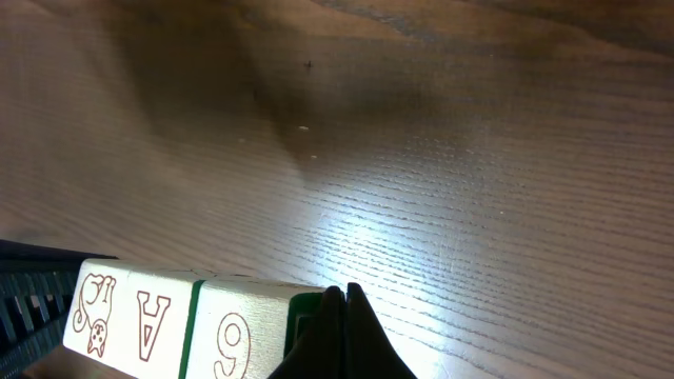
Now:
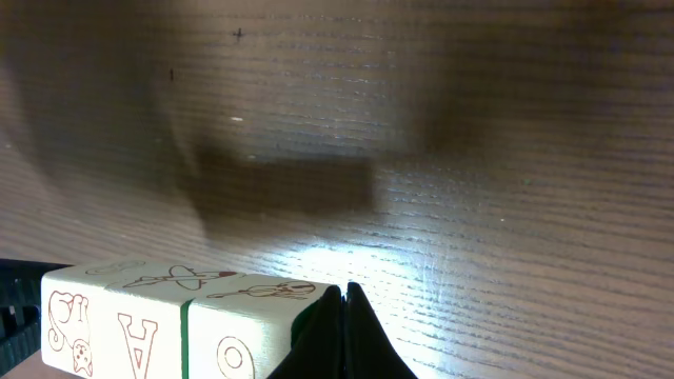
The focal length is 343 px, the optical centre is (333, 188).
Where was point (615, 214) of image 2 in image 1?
[587, 212]
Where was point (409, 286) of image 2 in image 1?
[428, 260]
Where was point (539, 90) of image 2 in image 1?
[534, 117]
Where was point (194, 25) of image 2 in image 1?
[274, 56]
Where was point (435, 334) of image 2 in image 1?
[447, 296]
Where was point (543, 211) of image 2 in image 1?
[533, 207]
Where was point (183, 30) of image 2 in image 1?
[266, 59]
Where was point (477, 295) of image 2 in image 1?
[480, 268]
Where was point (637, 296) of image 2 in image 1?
[601, 274]
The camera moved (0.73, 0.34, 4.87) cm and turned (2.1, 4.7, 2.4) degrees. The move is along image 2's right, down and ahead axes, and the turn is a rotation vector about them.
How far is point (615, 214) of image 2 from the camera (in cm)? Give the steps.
In image 1: (587, 212)
Lens distortion: small
With the camera's turn undone = (587, 212) rotated by (-2.1, -4.7, -2.4) degrees = (547, 213)
Shift in x = 547 − 615 = -68 px
Pixels from centre = 547 − 333 = 214 px
Depth = (focal length × move right − pixels from centre × move ahead) / shift = (343 × 0.73 − 214 × 4.87) / (-68) = (250.39 − 1042.18) / (-68) = -791.79 / (-68) = 11.6 cm
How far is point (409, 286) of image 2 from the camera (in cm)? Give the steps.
In image 1: (428, 260)
Lens distortion: small
With the camera's turn undone = (428, 260) rotated by (-2.1, -4.7, -2.4) degrees = (402, 268)
Shift in y = 268 − 286 = -18 px
Pixels from centre = 268 − 188 = 80 px
Depth = (focal length × move down − pixels from centre × move ahead) / shift = (343 × 0.34 − 80 × 4.87) / (-18) = (116.62 − 389.6) / (-18) = -272.98 / (-18) = 15.2 cm
